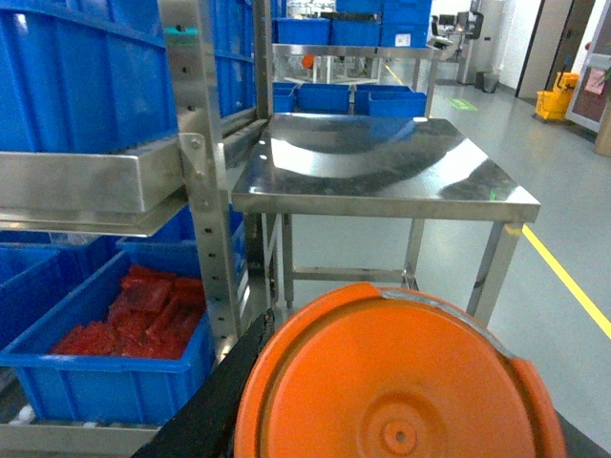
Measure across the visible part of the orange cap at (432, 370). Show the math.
Physical size ≈ 5.1 cm
Opposite edges: (253, 370), (535, 370)
Size in the image = 535 − 253 = 282 px
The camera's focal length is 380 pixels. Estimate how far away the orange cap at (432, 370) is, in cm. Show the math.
Depth = focal length × physical size ÷ size in the image = 380 × 5.1 ÷ 282 = 6.9 cm
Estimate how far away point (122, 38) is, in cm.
55.3
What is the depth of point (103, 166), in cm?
43.7
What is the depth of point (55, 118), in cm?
43.8
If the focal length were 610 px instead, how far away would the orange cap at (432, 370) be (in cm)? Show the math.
Depth = focal length × physical size ÷ size in the image = 610 × 5.1 ÷ 282 = 11.0 cm
